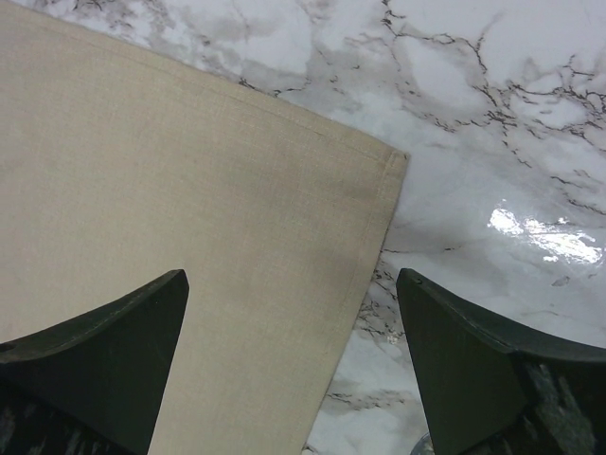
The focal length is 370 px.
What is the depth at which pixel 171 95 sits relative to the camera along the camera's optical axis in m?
0.245

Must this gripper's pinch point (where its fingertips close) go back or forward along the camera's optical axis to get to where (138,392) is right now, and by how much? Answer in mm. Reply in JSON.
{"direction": "back", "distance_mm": 43}

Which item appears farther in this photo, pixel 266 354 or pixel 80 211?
pixel 80 211

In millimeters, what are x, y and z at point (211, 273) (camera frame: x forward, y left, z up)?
(254, 64, -30)

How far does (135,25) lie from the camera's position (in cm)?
24.7

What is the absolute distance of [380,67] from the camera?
7.82 inches

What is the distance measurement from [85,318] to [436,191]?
0.553ft

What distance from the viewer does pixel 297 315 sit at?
0.775ft

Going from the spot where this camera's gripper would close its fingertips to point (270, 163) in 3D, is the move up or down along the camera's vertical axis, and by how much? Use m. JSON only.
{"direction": "up", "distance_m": 0.060}

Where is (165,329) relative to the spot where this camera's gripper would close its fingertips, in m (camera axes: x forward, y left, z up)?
(-0.023, 0.042, -0.014)

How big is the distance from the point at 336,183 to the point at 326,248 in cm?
3.9

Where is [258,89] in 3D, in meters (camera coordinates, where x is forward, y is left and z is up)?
(0.224, 0.029, 0.084)

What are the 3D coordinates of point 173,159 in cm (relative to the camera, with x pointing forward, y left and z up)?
(25.2, 8.9, 4.7)

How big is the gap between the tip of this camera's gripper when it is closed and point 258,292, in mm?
100

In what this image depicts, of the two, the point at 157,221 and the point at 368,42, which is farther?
the point at 157,221

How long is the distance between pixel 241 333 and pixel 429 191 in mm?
152

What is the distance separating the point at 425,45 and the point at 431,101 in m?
0.028

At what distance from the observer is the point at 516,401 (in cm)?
6.6

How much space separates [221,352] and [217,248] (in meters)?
0.074

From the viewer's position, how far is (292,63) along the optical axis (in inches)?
8.45

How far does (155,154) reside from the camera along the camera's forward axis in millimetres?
256

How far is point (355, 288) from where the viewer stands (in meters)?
0.219

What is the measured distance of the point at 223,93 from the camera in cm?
23.2

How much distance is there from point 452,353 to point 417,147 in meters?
0.129

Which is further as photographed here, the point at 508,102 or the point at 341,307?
the point at 341,307

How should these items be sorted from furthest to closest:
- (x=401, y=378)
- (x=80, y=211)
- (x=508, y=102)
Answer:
(x=80, y=211), (x=401, y=378), (x=508, y=102)

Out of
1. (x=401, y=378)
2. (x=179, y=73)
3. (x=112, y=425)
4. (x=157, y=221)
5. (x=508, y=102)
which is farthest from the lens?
(x=157, y=221)
